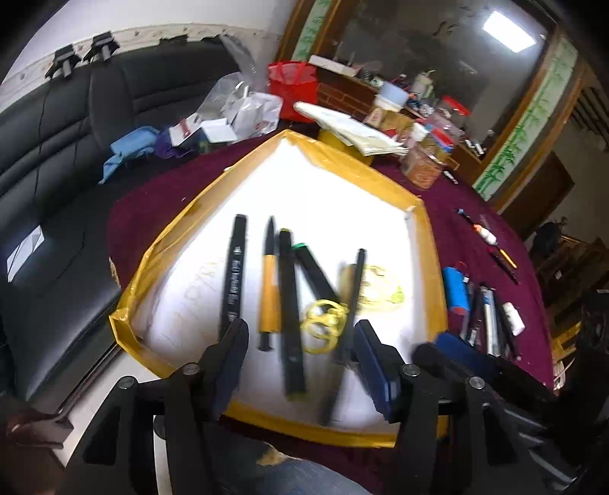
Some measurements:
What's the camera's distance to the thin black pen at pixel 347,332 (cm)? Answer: 16.4 cm
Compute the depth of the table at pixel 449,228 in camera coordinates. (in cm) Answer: 39.5 cm
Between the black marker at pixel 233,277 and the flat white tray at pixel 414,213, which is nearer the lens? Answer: The black marker
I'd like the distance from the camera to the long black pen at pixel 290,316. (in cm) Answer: 16.6 cm
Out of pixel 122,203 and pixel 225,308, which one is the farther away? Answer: Pixel 122,203
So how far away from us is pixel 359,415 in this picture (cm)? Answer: 14.2 cm
